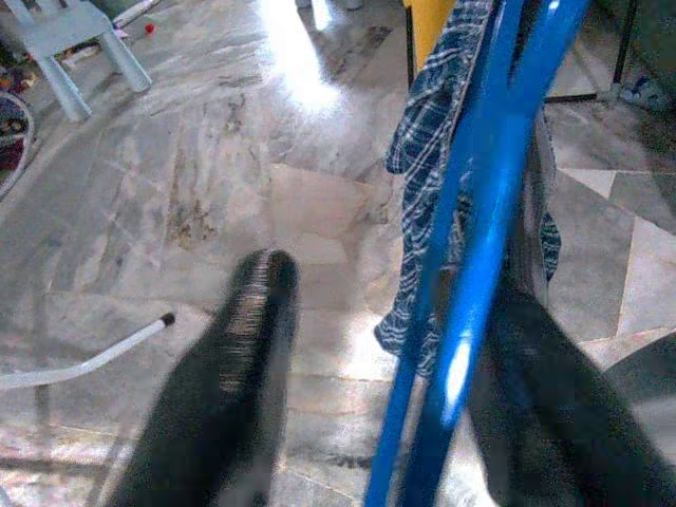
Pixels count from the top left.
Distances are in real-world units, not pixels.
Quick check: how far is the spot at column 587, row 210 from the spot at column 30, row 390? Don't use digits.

one thousand three hundred nine millimetres

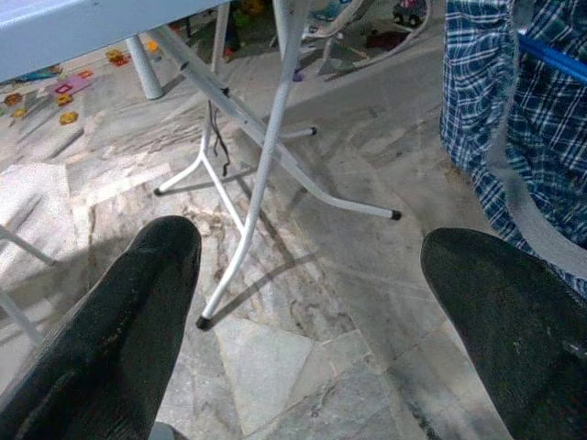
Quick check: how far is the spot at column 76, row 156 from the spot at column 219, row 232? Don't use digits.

eight hundred fourteen millimetres

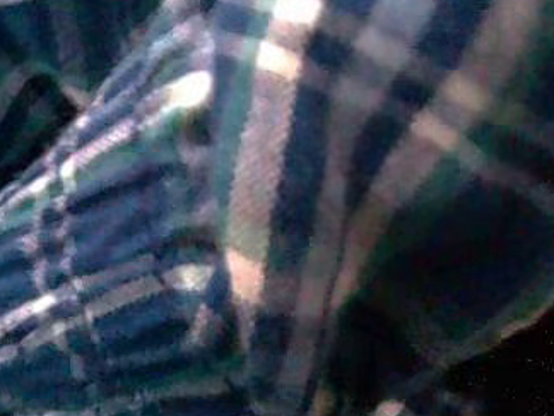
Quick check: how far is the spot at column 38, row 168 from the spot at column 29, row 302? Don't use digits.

twelve millimetres

